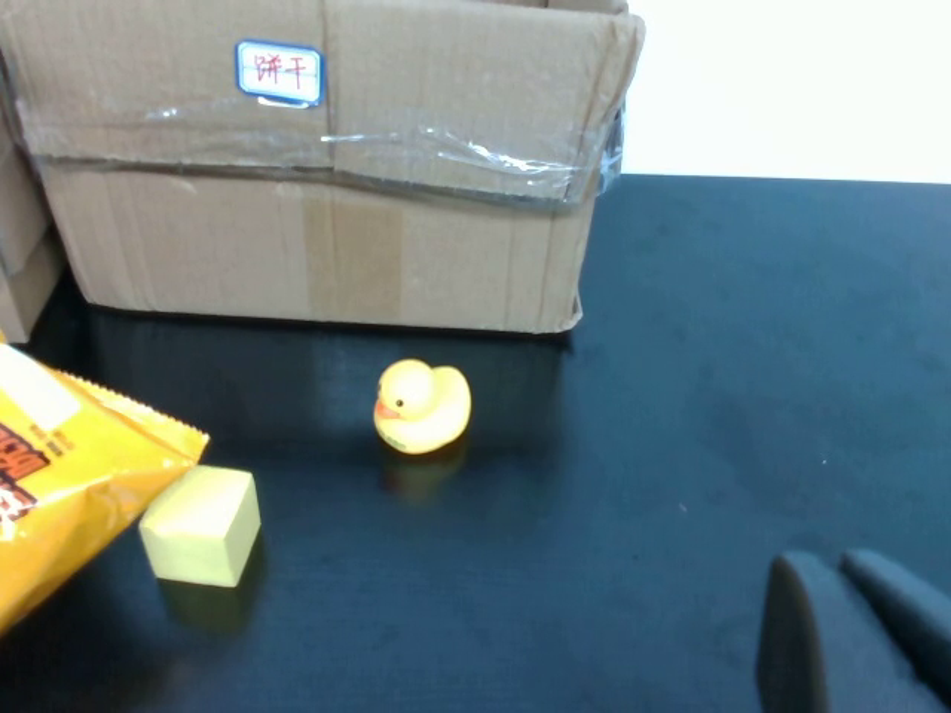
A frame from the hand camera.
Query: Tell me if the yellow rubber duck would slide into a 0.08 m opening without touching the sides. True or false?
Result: true
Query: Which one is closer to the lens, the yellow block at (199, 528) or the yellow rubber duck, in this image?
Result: the yellow block
